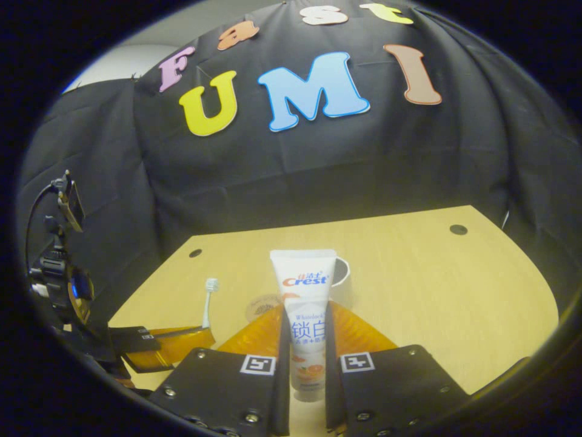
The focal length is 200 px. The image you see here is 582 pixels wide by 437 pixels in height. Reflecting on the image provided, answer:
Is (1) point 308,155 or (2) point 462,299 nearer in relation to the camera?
(2) point 462,299

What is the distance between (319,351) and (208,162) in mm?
846

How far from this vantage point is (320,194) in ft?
2.18

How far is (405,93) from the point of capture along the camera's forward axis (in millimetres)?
411

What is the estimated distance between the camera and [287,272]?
131 mm

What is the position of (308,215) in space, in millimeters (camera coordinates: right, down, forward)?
(65, -11, 710)

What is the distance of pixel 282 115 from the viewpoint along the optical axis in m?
0.60

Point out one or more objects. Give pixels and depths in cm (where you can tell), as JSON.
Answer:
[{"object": "white toothpaste tube", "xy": [304, 292], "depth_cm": 12.6}, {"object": "toothbrush", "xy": [208, 300]}, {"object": "cup", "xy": [341, 272]}]

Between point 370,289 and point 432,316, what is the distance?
13.2 cm

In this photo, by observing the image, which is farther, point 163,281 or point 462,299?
point 163,281

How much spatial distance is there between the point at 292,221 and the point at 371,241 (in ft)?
1.15

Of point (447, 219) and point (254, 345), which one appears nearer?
point (254, 345)

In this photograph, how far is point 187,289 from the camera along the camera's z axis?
434mm

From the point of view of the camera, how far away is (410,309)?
0.786 feet

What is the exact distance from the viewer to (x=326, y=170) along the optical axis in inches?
24.54

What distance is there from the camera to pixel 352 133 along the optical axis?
542 mm

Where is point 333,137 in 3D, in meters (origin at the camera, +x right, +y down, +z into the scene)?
(0.131, -0.298, 0.571)

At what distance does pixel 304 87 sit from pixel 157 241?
104.4cm
